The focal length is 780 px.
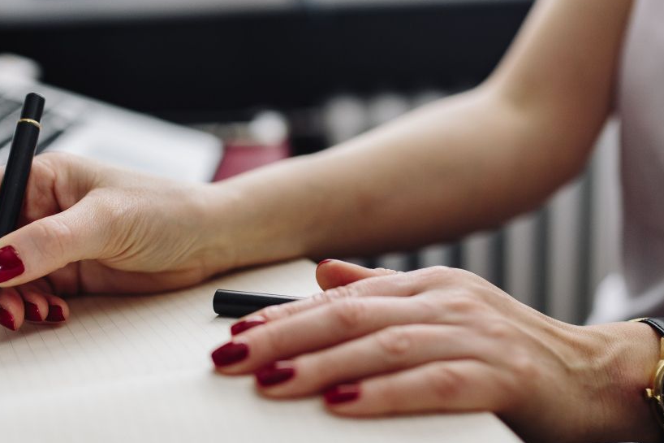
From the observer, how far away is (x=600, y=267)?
1.41m

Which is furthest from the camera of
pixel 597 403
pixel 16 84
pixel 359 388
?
pixel 16 84

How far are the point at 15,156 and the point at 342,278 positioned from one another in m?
0.20

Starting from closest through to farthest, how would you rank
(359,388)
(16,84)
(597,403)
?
(359,388)
(597,403)
(16,84)

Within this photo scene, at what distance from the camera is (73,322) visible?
0.44 metres

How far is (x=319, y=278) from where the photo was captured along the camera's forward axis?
0.44m

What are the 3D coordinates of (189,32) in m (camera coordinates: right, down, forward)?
(-0.23, -0.30, 1.24)

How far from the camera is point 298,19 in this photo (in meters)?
1.25

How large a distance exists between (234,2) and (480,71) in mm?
424

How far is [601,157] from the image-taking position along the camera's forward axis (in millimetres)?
1354

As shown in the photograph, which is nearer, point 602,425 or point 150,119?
point 602,425

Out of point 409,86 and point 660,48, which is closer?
point 660,48

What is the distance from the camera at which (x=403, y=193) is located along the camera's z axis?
66 centimetres

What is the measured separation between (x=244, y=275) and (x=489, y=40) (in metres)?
0.91

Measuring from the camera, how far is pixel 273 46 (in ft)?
4.18

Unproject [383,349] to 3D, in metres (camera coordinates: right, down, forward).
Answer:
(0.02, 0.06, 0.35)

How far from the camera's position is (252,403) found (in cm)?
33

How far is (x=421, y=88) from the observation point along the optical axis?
1328 millimetres

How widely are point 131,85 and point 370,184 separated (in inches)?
29.2

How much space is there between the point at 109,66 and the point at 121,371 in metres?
0.98

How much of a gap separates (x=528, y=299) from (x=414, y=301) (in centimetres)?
112

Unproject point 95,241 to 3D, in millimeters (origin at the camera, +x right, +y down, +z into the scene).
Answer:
(-134, 11, 437)

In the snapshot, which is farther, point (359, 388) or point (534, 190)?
point (534, 190)
